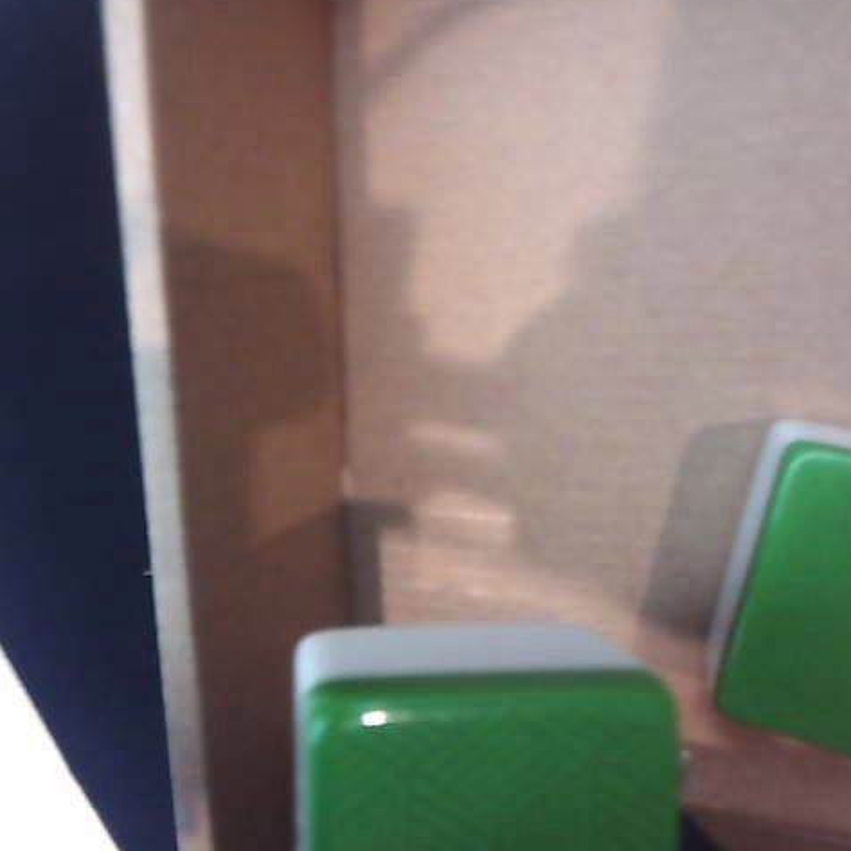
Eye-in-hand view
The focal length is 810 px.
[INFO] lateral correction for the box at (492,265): Right.
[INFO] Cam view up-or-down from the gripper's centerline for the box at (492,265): Up.
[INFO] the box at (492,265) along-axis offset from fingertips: 7.4 cm.
